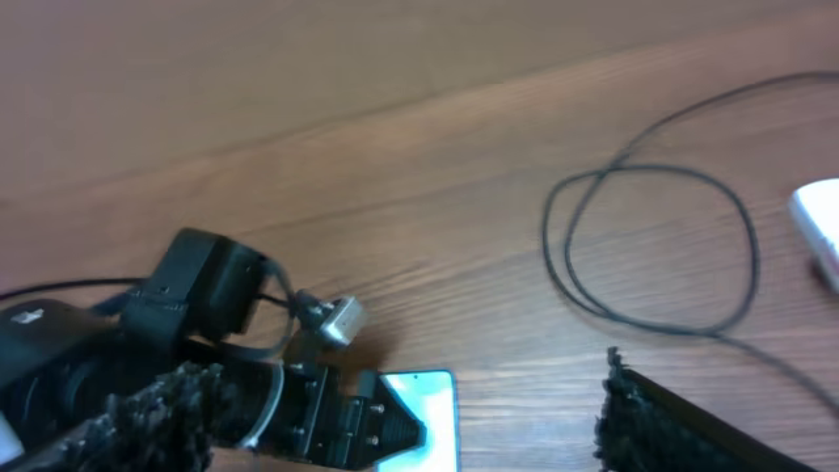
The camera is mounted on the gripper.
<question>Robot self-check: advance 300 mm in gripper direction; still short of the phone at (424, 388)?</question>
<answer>No.</answer>
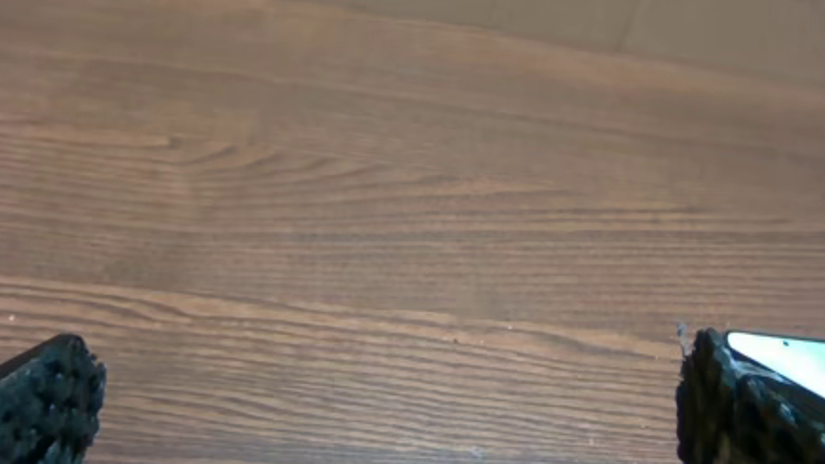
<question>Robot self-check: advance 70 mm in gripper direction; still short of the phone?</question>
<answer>Yes.</answer>
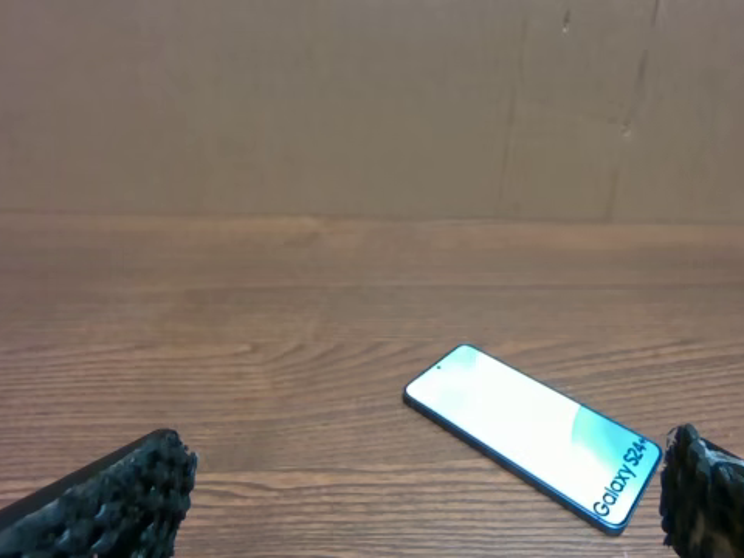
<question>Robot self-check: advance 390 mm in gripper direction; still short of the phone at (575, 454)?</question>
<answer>No.</answer>
